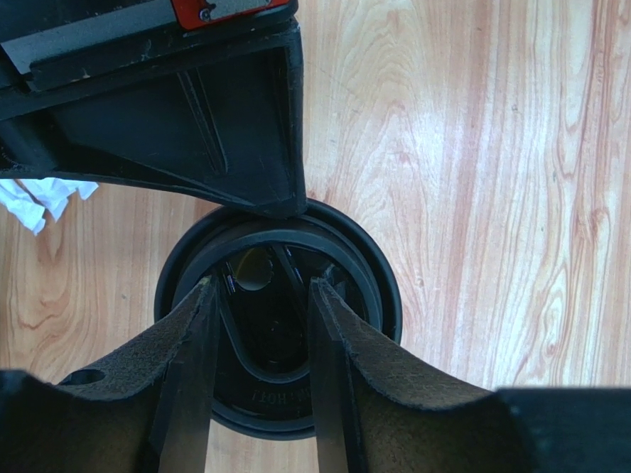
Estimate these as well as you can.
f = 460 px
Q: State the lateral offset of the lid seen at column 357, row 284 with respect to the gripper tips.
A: Right: 31mm
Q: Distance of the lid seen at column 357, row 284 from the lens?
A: 156mm
